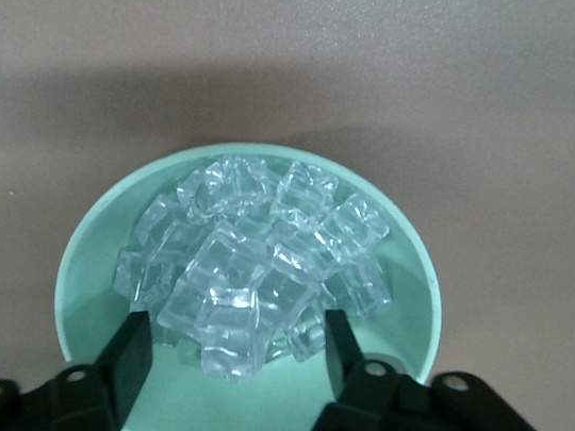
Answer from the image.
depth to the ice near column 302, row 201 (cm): 15
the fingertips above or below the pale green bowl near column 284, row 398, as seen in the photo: above
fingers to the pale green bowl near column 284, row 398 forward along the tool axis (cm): 1
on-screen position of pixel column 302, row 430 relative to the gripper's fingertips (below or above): below
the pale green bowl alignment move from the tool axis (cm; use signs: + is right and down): 2, 4
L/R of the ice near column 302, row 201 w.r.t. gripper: right
